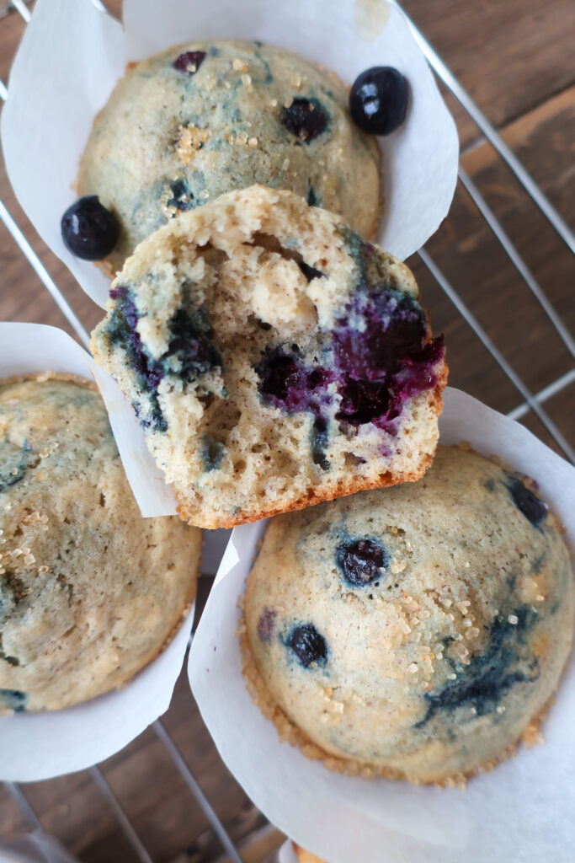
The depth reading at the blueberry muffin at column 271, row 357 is 6.6 inches.
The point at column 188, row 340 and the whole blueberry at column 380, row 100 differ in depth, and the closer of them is the point at column 188, row 340.
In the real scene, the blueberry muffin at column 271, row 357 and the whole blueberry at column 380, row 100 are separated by 2.4 inches, point to point.
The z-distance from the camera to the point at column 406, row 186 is 7.9 inches.
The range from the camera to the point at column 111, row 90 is 7.8 inches.
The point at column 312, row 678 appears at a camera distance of 7.3 inches.
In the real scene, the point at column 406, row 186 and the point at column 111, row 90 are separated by 2.6 inches, point to point.
